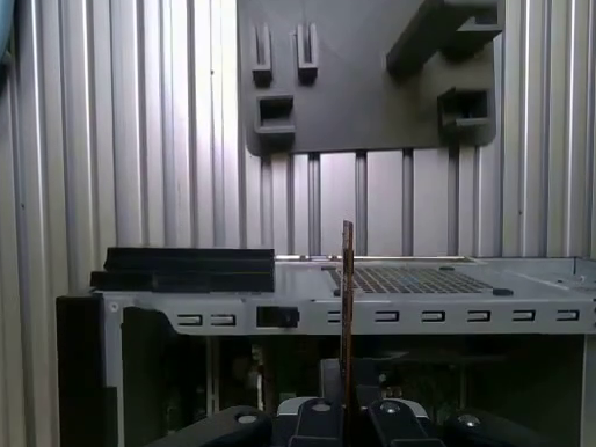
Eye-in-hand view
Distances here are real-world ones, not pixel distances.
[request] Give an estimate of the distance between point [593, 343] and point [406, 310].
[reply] 107 mm.
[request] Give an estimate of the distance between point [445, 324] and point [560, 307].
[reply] 57 mm.
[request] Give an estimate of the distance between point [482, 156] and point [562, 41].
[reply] 120 mm.
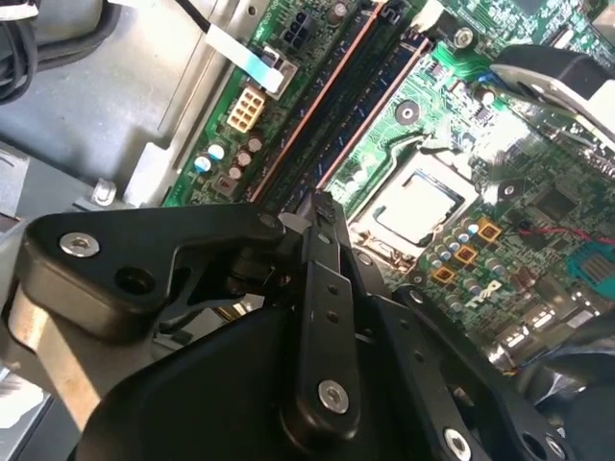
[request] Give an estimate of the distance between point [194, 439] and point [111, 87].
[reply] 195 mm.
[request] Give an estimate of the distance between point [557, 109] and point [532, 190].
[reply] 96 mm.
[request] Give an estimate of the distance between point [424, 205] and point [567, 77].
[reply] 100 mm.
